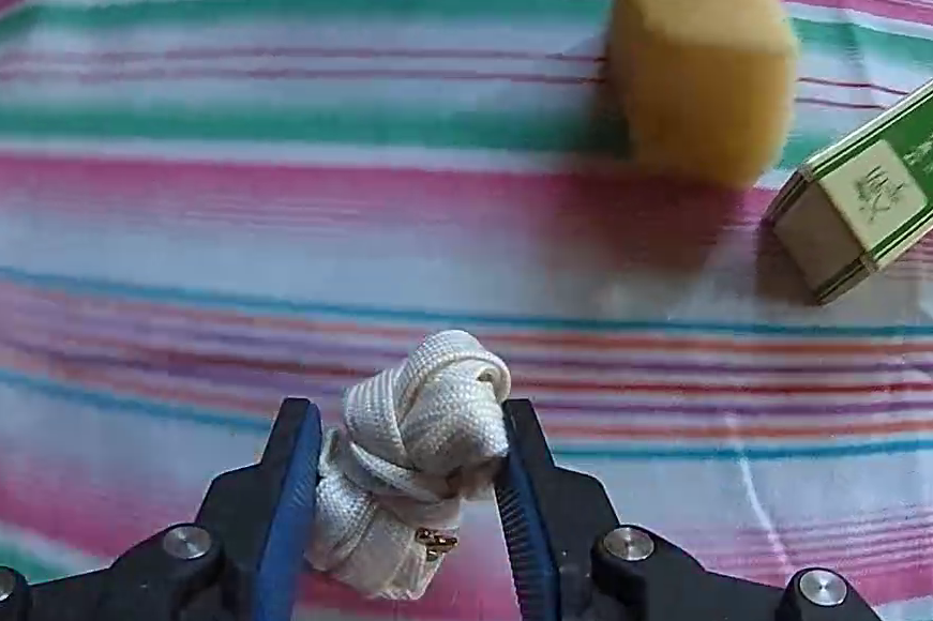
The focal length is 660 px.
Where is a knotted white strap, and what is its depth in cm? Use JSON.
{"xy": [420, 438], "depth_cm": 11.0}
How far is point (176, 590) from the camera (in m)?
0.070
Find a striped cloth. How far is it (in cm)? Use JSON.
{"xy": [302, 95], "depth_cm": 18.2}
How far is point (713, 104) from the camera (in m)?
0.125
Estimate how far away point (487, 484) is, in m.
0.109
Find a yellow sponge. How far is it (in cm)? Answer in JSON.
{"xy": [698, 31], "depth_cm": 11.4}
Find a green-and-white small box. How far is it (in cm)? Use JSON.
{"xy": [891, 181], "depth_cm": 12.1}
